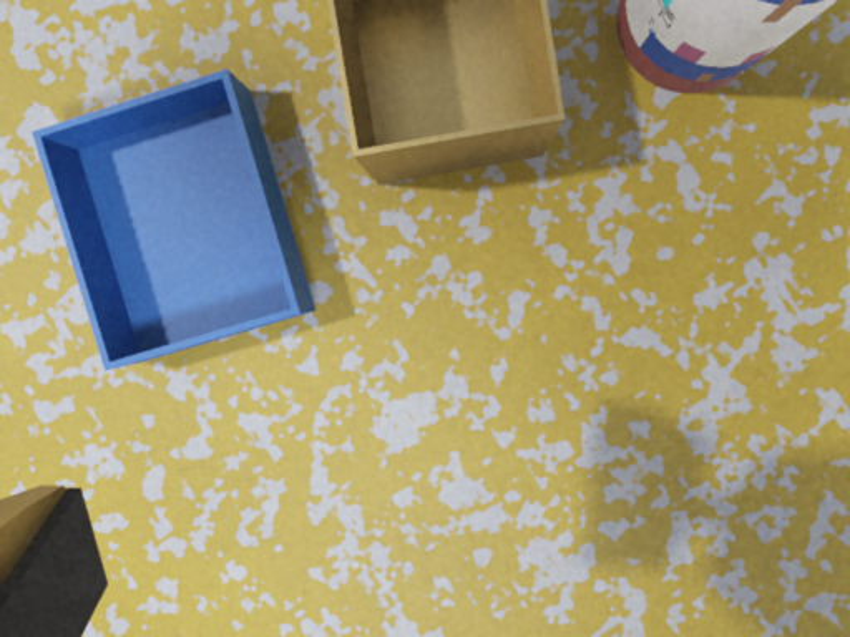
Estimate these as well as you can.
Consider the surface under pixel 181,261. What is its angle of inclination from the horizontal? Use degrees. 0 degrees
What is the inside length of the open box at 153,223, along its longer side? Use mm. 75 millimetres
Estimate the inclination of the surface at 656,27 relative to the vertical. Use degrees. 0 degrees
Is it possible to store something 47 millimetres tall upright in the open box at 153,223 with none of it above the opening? No
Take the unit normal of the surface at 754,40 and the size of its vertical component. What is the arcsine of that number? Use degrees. 0 degrees
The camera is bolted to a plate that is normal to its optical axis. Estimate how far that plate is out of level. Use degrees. 4 degrees
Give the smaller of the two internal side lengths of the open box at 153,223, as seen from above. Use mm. 61 millimetres
